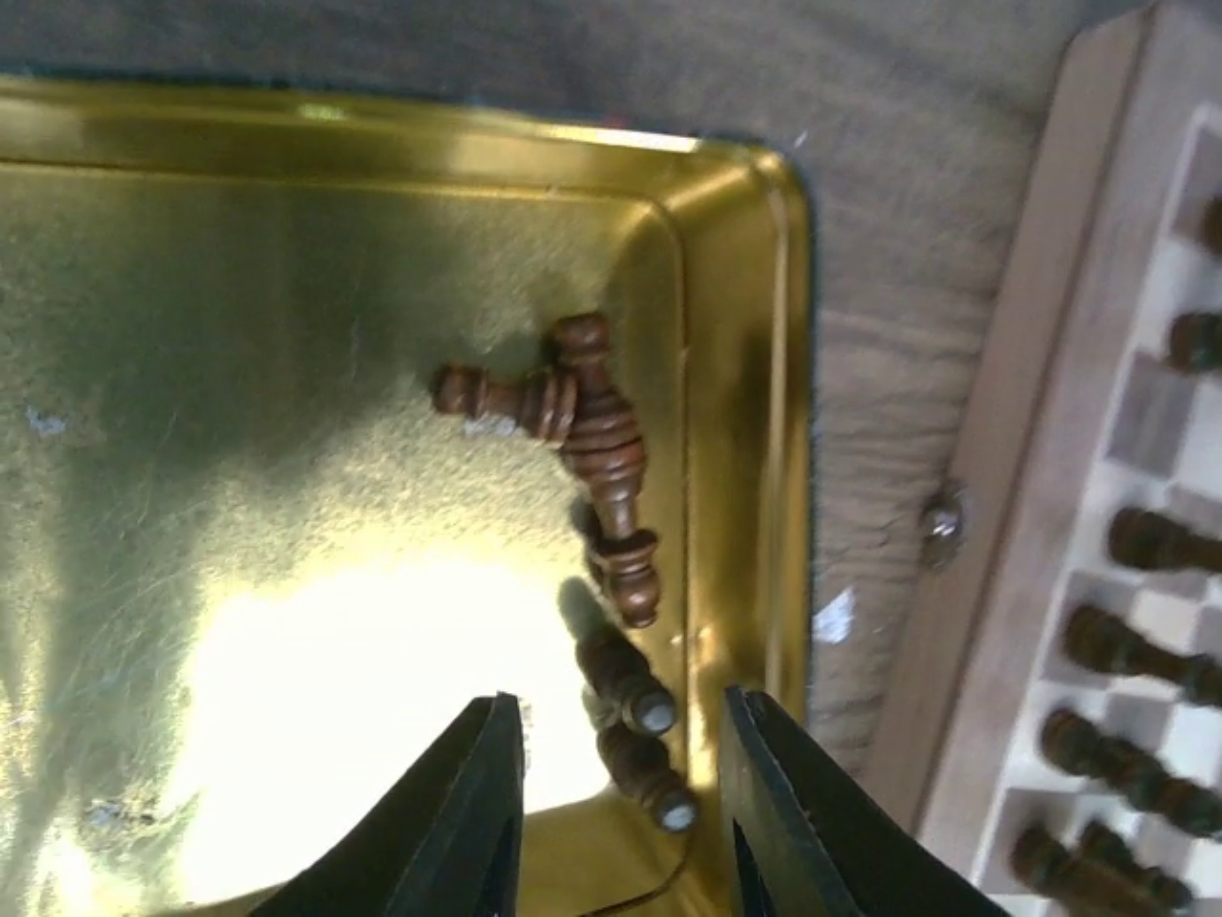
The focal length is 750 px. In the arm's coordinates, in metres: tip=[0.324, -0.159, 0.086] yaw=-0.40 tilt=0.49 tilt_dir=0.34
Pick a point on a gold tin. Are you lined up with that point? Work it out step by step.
Gold tin: at (270, 564)
Where the gripper would land: (496, 587)
Gap right in the picture ≈ -0.046 m
Gap up in the picture ≈ 0.010 m
Picture right, in the arm's axes = (cos(yaw), sin(yaw)) = (cos(-0.40), sin(-0.40)) = (0.921, -0.389)
Picture up, in the arm's axes = (-sin(yaw), cos(yaw)) = (0.389, 0.921)
Move = gap right * picture right + gap up * picture up = -0.046 * (0.921, -0.389) + 0.010 * (0.389, 0.921) = (-0.038, 0.027) m
New position = tip + move = (0.324, -0.159) + (-0.038, 0.027) = (0.286, -0.132) m
Distance to move = sqrt((-0.038)^2 + 0.027^2) = 0.047 m
Lined up (within 0.02 m)? 0.047 >= 0.02, so no
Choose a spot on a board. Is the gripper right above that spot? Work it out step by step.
Board: at (1083, 425)
Where the gripper would land: (496, 587)
Gap right in the picture ≈ 0.149 m
Gap up in the picture ≈ 0.033 m
Picture right, in the arm's axes = (cos(yaw), sin(yaw)) = (cos(-0.40), sin(-0.40)) = (0.921, -0.389)
Picture up, in the arm's axes = (-sin(yaw), cos(yaw)) = (0.389, 0.921)
Move = gap right * picture right + gap up * picture up = 0.149 * (0.921, -0.389) + 0.033 * (0.389, 0.921) = (0.150, -0.028) m
New position = tip + move = (0.324, -0.159) + (0.150, -0.028) = (0.474, -0.187) m
Distance to move = sqrt(0.150^2 + (-0.028)^2) = 0.153 m
Lined up (within 0.02 m)? 0.153 >= 0.02, so no
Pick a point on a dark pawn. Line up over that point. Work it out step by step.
Dark pawn: at (1075, 746)
Where the gripper would land: (496, 587)
Gap right in the picture ≈ 0.147 m
Gap up in the picture ≈ -0.053 m
Picture right, in the arm's axes = (cos(yaw), sin(yaw)) = (cos(-0.40), sin(-0.40)) = (0.921, -0.389)
Picture up, in the arm's axes = (-sin(yaw), cos(yaw)) = (0.389, 0.921)
Move = gap right * picture right + gap up * picture up = 0.147 * (0.921, -0.389) + (-0.053) * (0.389, 0.921) = (0.115, -0.106) m
New position = tip + move = (0.324, -0.159) + (0.115, -0.106) = (0.439, -0.265) m
Distance to move = sqrt(0.115^2 + (-0.106)^2) = 0.156 m
Lined up before the move (within 0.02 m)? 0.156 >= 0.02, so no
